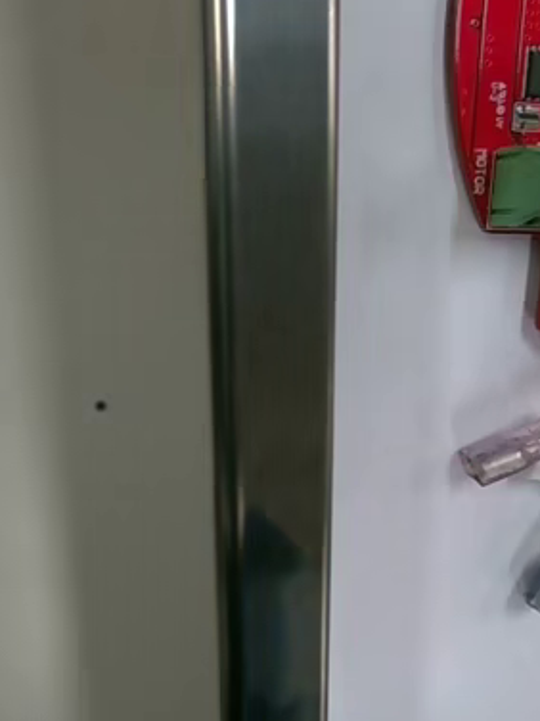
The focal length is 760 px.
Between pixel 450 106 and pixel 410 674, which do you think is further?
pixel 410 674

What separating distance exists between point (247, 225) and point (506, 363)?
11.1 centimetres

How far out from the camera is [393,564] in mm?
169

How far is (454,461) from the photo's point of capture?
0.17 meters

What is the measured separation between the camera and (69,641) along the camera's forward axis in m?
0.15

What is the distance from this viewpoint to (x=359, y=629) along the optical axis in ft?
0.56

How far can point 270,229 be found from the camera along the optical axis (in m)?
0.07

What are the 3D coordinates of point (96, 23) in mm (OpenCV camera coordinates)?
(-30, -58, 136)

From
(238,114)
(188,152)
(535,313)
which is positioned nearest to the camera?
(238,114)

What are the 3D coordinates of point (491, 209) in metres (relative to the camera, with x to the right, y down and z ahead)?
(0.045, -0.031, 0.157)

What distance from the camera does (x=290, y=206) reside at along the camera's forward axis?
0.07 meters

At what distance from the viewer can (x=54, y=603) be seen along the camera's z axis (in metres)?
0.15

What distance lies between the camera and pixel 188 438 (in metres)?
0.15

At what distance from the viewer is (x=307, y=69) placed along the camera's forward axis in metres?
0.07

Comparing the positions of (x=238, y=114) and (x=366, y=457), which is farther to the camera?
(x=366, y=457)

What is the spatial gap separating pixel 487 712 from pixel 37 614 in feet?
0.38

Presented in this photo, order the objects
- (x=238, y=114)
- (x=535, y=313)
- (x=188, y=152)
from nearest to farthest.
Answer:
(x=238, y=114) → (x=188, y=152) → (x=535, y=313)

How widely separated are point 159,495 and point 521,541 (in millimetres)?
87

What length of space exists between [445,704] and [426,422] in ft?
0.24

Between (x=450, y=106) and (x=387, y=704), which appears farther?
(x=387, y=704)

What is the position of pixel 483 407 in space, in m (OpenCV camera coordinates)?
(0.048, 0.011, 0.167)

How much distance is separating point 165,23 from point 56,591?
111 millimetres

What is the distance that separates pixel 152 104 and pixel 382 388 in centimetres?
7.1
